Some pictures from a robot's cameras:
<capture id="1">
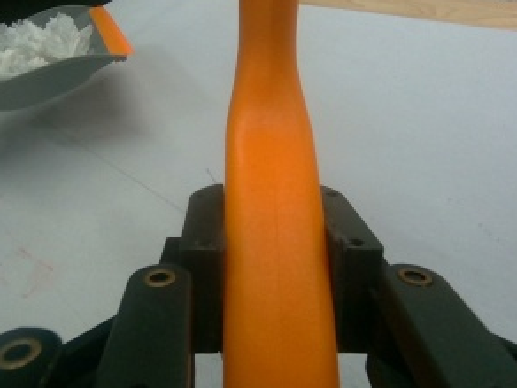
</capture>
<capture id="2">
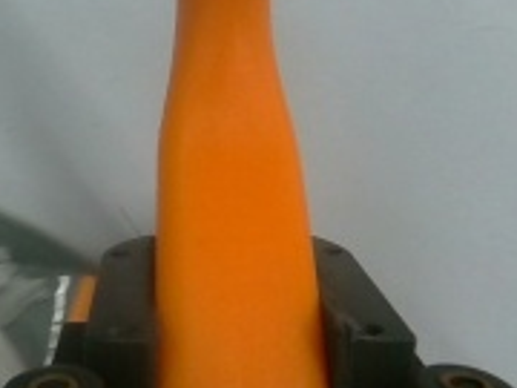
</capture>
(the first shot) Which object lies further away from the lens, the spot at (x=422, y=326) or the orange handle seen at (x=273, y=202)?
The farther one is the orange handle seen at (x=273, y=202).

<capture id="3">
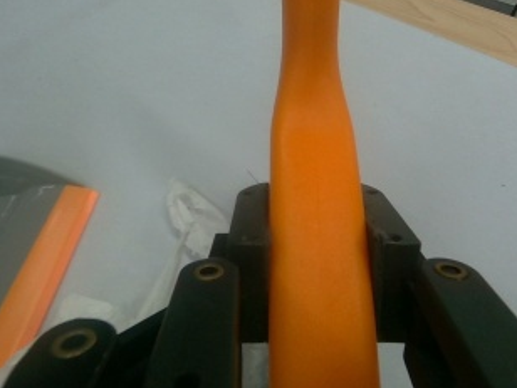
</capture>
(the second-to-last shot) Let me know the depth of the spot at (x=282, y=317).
I'd say 8.3 centimeters.

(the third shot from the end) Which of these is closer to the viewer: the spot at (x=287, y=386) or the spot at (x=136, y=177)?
The spot at (x=287, y=386) sits closer.

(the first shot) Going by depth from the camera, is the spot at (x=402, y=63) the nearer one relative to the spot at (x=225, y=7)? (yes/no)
yes

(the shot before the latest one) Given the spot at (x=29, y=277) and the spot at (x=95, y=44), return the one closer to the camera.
I'd say the spot at (x=29, y=277).

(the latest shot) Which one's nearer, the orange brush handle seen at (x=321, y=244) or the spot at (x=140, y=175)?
Pretty sure it's the orange brush handle seen at (x=321, y=244).

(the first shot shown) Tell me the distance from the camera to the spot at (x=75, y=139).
34.7 centimeters or so.

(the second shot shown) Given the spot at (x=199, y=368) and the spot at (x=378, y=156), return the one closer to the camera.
The spot at (x=199, y=368), I think.

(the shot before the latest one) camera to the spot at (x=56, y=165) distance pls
Around 16.9 centimeters.

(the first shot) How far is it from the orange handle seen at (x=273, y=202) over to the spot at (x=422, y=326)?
That's roughly 3.9 centimeters.

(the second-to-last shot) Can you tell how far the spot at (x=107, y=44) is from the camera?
About 19.4 centimeters.

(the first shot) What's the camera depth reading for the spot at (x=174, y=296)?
Close to 6.5 centimeters.

